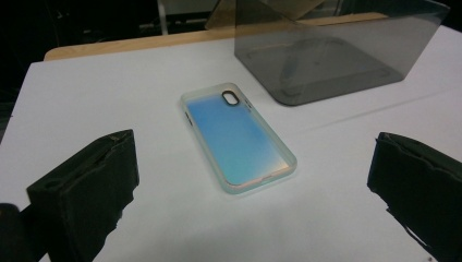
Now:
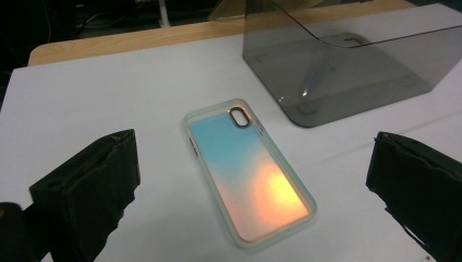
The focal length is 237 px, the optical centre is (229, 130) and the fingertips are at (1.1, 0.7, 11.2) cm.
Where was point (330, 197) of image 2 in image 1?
[310, 156]
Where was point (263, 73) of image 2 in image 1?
[252, 66]
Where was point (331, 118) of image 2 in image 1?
[313, 99]
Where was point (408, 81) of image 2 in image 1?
[382, 72]
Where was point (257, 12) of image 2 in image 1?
[247, 23]
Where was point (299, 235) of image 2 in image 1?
[281, 185]
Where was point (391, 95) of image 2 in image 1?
[366, 80]
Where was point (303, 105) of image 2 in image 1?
[287, 89]
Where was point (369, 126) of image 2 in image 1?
[348, 105]
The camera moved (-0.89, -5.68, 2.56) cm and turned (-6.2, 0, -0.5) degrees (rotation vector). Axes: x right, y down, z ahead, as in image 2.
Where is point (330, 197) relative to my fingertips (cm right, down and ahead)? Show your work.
Match in image 1: (310, 156)
Lens distortion: small
Corrected for the turn = (310, 156) rotated by (6.2, 0, 0.5) degrees = (309, 131)
Disparity in y = 131 - 197 = -66 px
Pixels from centre = 131 - 130 = 1 px
Depth = (focal length · move down - pixels from centre · move ahead) / disparity = (237 · (-5.68) - 1 · 2.56) / (-66) = (-1346.16 - 2.56) / (-66) = -1348.72 / (-66) = 20.4 cm
Right of the camera = (x - centre x) · depth / focal length = (330 - 229) · 20.4 / 237 = 8.7 cm
Down from the camera = (y - centre y) · depth / focal length = (197 - 130) · 20.4 / 237 = 5.8 cm
Offset = (right, down, depth) - fingertips = (8.7, 5.8, 20.4) - (1.1, 0.7, 11.2) = (7.6, 5.1, 9.2) cm
Would the fingertips close on that exact spot? no
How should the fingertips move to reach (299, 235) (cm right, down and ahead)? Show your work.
Match in image 1: (281, 185)
Lens distortion: small
Corrected for the turn = (281, 185) rotated by (6.2, 0, 0.5) degrees = (280, 159)
Disparity in y = 159 - 235 = -76 px
Pixels from centre = 159 - 130 = 29 px
Depth = (focal length · move down - pixels from centre · move ahead) / disparity = (237 · (-5.68) - 29 · 2.56) / (-76) = (-1346.16 - 74.24) / (-76) = -1420.4 / (-76) = 18.7 cm
Right of the camera = (x - centre x) · depth / focal length = (299 - 229) · 18.7 / 237 = 5.5 cm
Down from the camera = (y - centre y) · depth / focal length = (235 - 130) · 18.7 / 237 = 8.3 cm
Offset = (right, down, depth) - fingertips = (5.5, 8.3, 18.7) - (1.1, 0.7, 11.2) = (4.4, 7.6, 7.5) cm
Would the fingertips close on that exact spot? no
